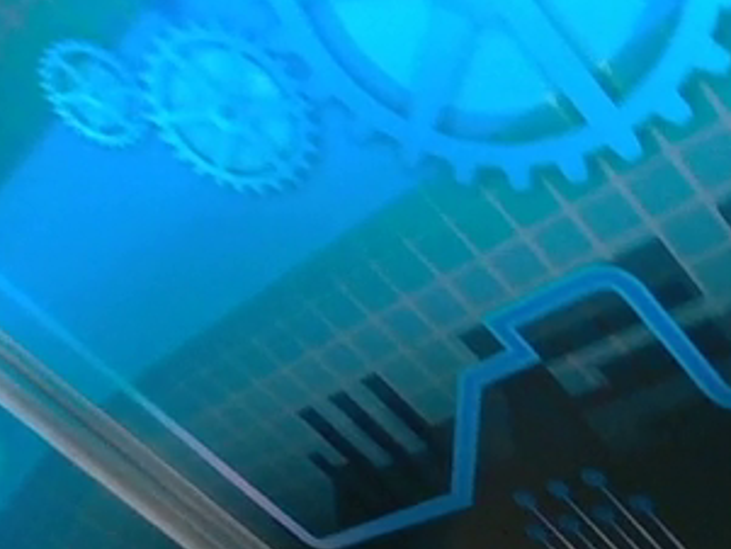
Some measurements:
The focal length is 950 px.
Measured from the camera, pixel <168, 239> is 74.2 centimeters away.
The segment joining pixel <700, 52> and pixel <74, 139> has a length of 43.8 centimeters.
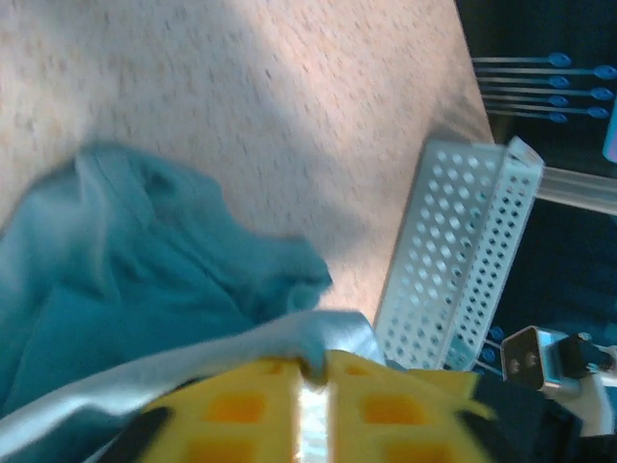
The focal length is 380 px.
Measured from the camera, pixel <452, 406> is 6.4 centimeters away.
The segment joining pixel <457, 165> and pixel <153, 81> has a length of 28.7 centimeters.
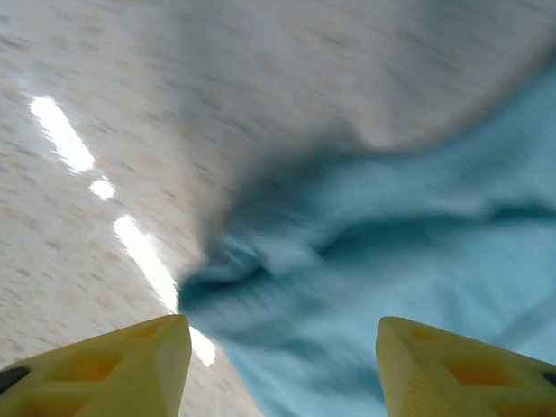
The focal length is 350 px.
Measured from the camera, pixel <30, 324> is 14.3 centimeters away.
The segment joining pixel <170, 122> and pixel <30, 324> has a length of 10.4 centimeters.
